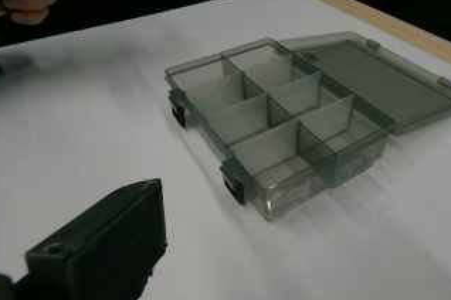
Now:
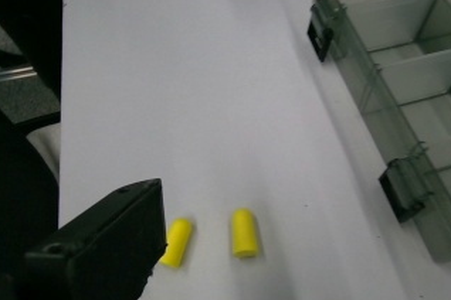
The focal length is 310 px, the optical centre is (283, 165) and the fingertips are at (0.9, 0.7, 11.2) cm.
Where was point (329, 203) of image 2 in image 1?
[195, 207]
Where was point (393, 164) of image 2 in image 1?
[221, 167]
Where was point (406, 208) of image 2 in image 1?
[234, 190]
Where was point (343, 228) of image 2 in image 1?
[206, 219]
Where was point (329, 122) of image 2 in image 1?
[193, 162]
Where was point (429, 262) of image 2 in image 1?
[264, 223]
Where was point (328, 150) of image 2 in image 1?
[193, 178]
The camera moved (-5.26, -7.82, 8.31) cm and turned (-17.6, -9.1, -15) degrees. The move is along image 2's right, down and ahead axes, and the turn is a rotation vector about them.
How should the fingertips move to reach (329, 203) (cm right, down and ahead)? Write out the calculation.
Match in image 1: (195, 207)
Lens distortion: small
With the camera's turn undone = (195, 207) rotated by (17.6, 9.1, 15) degrees = (250, 94)
Shift in y = 94 - 203 = -109 px
Pixels from centre = 94 - 165 = -71 px
Depth = (focal length · move down - pixels from centre · move ahead) / shift = (310 · (-7.82) - (-71) · 8.31) / (-109) = (-2424.2 - (-590.01)) / (-109) = -1834.19 / (-109) = 16.8 cm
Right of the camera = (x - centre x) · depth / focal length = (329 - 283) · 16.8 / 310 = 2.5 cm
Down from the camera = (y - centre y) · depth / focal length = (203 - 165) · 16.8 / 310 = 2.1 cm
From the fingertips = (right, down, depth) - fingertips = (2.5, 2.1, 16.8) - (0.9, 0.7, 11.2) = (1.6, 1.4, 5.6) cm
Is that point where the fingertips would close? no
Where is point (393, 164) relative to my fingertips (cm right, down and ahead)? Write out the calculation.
Match in image 1: (221, 167)
Lens distortion: small
With the camera's turn undone = (221, 167) rotated by (17.6, 9.1, 15) degrees = (283, 60)
Shift in x = 283 - 393 = -110 px
Pixels from centre = 283 - 283 = 0 px
Depth = (focal length · move right - pixels from centre · move ahead) / shift = (310 · (-5.26) - 0 · 8.31) / (-110) = (-1630.6 - 0) / (-110) = -1630.6 / (-110) = 14.8 cm
Right of the camera = (x - centre x) · depth / focal length = (393 - 283) · 14.8 / 310 = 5.3 cm
Down from the camera = (y - centre y) · depth / focal length = (164 - 165) · 14.8 / 310 = 0.0 cm
From the fingertips = (right, down, depth) - fingertips = (5.3, 0.0, 14.8) - (0.9, 0.7, 11.2) = (4.4, -0.7, 3.6) cm
Is that point where the fingertips would close? no
